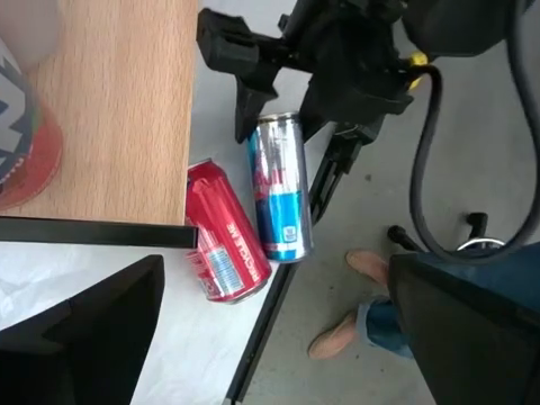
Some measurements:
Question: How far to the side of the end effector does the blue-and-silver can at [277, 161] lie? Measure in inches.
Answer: 0.9 in to the right or so.

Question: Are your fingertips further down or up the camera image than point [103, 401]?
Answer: The fingertips are further up in the camera image.

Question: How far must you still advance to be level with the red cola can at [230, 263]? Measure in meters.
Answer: 0.178 m or so.

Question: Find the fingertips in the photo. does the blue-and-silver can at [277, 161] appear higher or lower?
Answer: In the photo, the blue-and-silver can at [277, 161] appears higher than the fingertips.

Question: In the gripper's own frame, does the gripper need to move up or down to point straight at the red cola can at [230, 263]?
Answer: You'd move down.

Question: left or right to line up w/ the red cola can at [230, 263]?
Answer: Left, judging by the image.

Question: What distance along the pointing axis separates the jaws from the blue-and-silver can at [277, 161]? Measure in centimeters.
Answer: 21.4 cm.

